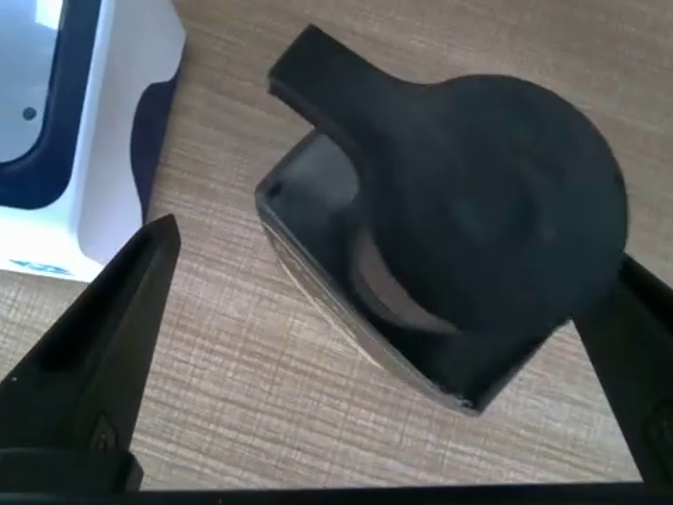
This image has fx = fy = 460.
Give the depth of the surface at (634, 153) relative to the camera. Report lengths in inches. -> The depth of the surface at (634, 153) is 7.8 inches.
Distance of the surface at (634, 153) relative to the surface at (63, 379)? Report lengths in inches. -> A string stretched from the surface at (63, 379) to the surface at (634, 153) would measure 8.7 inches.
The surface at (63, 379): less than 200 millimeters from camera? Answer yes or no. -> yes
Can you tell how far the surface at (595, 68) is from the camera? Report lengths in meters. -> The range from the camera to the surface at (595, 68) is 0.202 meters.
